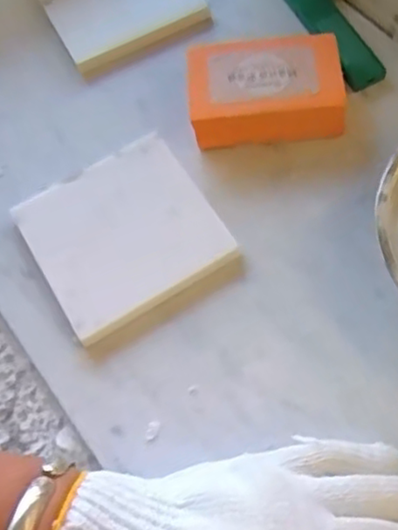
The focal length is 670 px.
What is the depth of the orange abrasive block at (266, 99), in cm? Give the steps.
Edge pixels: (187, 98), (344, 81)
True size ≈ 10.0 cm
Size in pixels = √((344 - 187)² + (98 - 81)²) = 158 px
Distance from the camera = focal length × true size / size in pixels = 670 × 10.0 / 158 = 42.4 cm
